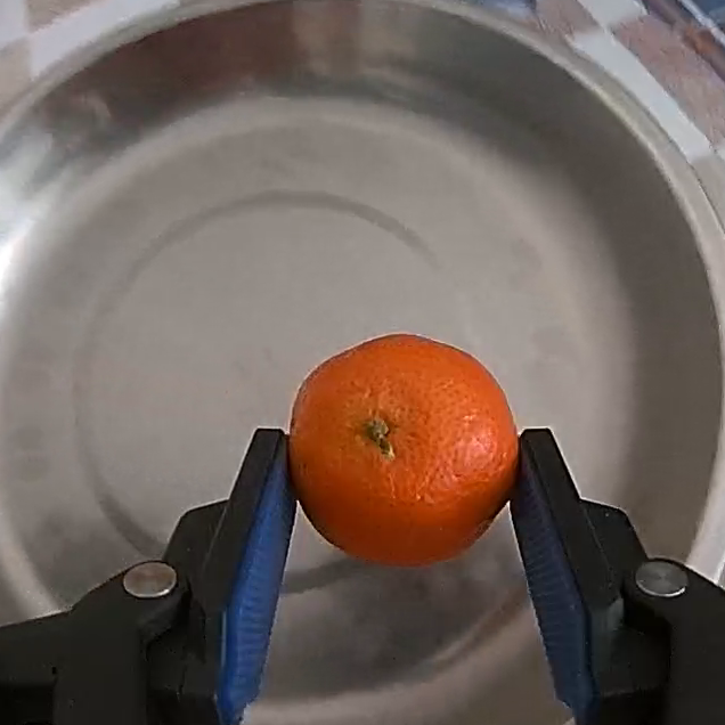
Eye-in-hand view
Give me the width of the orange @ (401, 424), please. (Unit: cm) Return JSON. -> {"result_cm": 3.7}
Tell me which of the orange @ (401, 424) and the steel bowl @ (262, 182) sits nearer to the lens. Return JSON. -> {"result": "orange"}
